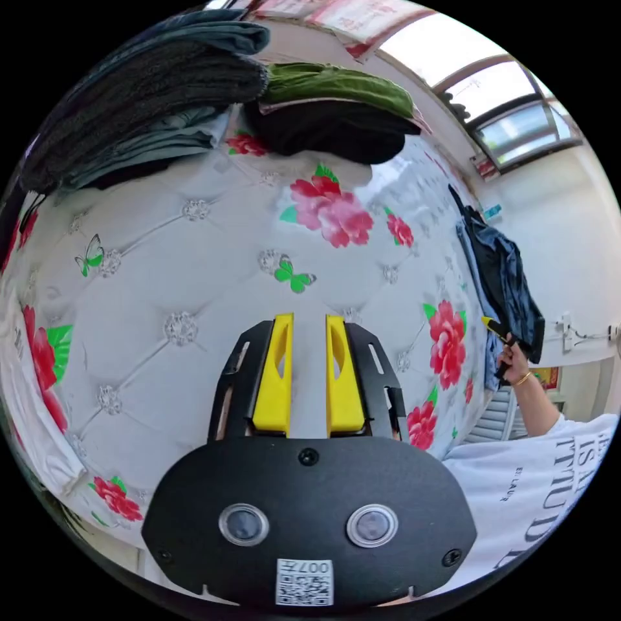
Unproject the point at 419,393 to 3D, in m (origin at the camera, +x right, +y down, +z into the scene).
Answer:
(0.192, 0.139, 0.275)

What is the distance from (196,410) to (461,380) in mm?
547

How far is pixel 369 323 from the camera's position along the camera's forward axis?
0.247 metres

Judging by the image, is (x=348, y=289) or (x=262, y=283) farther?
(x=348, y=289)

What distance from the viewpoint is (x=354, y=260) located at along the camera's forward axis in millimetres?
255

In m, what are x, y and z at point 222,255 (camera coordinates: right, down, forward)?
(-0.098, -0.066, 0.178)

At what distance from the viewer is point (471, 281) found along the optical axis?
48.9 centimetres

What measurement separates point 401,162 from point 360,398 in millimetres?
729

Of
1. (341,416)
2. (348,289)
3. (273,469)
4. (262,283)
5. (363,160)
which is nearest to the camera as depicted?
(273,469)

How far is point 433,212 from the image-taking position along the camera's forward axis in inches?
17.43

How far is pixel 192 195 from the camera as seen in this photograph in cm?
16.8

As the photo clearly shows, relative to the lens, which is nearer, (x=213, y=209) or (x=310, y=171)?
(x=213, y=209)

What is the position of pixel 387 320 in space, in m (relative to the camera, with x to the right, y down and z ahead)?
(0.114, 0.007, 0.263)

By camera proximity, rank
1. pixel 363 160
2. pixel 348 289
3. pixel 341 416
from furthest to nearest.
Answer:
pixel 363 160 > pixel 348 289 > pixel 341 416

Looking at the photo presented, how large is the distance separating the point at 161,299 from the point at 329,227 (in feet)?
0.762

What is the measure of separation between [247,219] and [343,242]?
138mm

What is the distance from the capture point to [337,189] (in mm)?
271

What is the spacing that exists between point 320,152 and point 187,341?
39.2cm

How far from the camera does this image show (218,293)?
0.171 metres

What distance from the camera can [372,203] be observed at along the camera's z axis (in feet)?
0.997

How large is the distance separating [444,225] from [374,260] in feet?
1.435

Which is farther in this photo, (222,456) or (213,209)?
(213,209)

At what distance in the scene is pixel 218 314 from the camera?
0.168m
